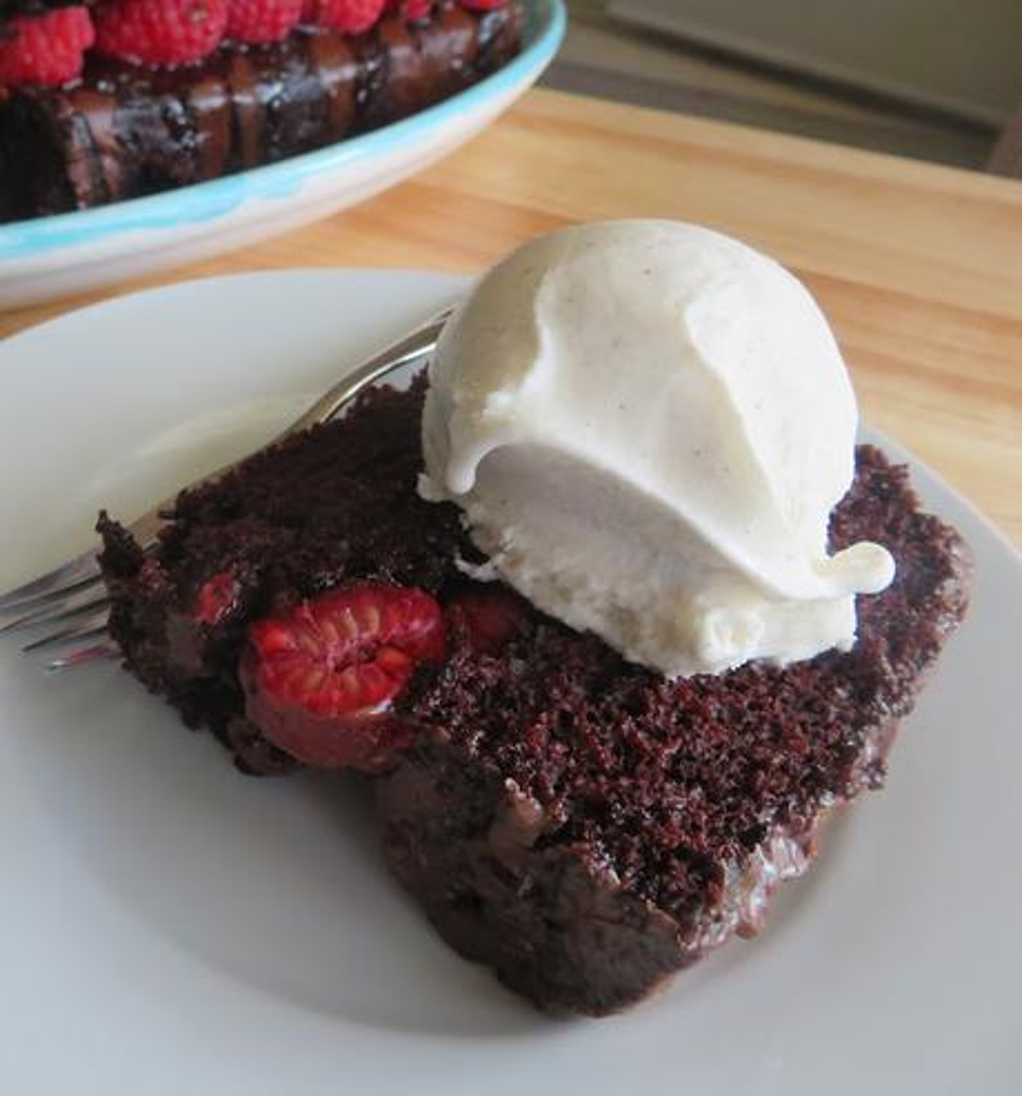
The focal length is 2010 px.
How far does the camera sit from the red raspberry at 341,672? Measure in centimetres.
About 23.5 centimetres from the camera.
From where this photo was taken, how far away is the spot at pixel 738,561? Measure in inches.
The camera is 9.3 inches from the spot at pixel 738,561.
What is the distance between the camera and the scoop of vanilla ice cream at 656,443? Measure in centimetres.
It's 23.7 centimetres away.
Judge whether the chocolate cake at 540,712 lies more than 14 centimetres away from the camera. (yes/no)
yes
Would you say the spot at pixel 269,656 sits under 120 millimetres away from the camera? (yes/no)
no
